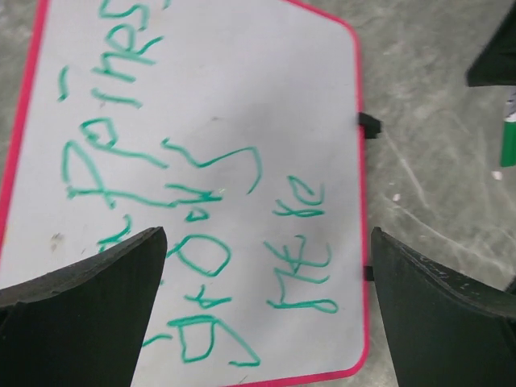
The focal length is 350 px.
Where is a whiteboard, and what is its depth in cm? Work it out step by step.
Position in the image: (186, 133)
Edges: (2, 193), (362, 193)
Size in the image = 362 - 2 = 360 px
True size ≈ 27.6 cm
Distance = focal length * true size / size in the image = 350 * 27.6 / 360 = 26.8 cm
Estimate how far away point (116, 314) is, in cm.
10.7
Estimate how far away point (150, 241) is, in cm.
13.3
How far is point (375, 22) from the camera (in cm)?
41.2
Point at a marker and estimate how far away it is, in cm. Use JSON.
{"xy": [512, 139], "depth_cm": 28.2}
